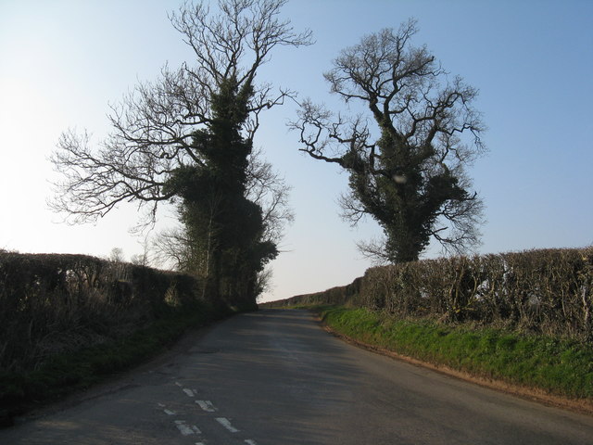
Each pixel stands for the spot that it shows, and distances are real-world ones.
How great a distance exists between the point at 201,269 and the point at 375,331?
1499cm

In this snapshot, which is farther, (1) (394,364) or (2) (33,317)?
(1) (394,364)

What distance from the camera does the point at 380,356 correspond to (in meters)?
15.9

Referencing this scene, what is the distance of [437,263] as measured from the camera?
56.2ft

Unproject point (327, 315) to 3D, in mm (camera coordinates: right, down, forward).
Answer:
(1922, 5767, 31703)

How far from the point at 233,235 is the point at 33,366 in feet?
76.1

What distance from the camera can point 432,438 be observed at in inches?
280

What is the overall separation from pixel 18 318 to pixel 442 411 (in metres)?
8.14

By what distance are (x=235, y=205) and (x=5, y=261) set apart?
22905mm

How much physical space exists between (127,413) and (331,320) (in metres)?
21.4

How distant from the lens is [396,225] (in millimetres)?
33844

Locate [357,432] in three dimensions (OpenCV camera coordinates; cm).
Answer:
(86, 297, 723)

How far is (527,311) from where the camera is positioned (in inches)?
492

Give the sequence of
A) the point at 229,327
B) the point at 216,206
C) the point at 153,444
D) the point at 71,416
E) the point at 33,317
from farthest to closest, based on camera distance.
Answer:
the point at 216,206 > the point at 229,327 > the point at 33,317 > the point at 71,416 > the point at 153,444

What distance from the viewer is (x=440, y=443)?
6.87 m

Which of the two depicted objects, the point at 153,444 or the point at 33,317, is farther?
the point at 33,317

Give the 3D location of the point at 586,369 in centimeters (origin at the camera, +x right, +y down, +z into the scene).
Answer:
(540, 273, 951)

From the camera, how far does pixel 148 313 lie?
59.3ft

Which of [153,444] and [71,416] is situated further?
[71,416]

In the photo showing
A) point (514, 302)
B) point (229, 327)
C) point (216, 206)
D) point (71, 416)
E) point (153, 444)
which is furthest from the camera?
point (216, 206)

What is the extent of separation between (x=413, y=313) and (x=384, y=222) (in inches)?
650

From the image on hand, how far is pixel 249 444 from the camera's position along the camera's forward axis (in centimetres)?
645

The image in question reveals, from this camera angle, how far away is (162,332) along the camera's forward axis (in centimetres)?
1698
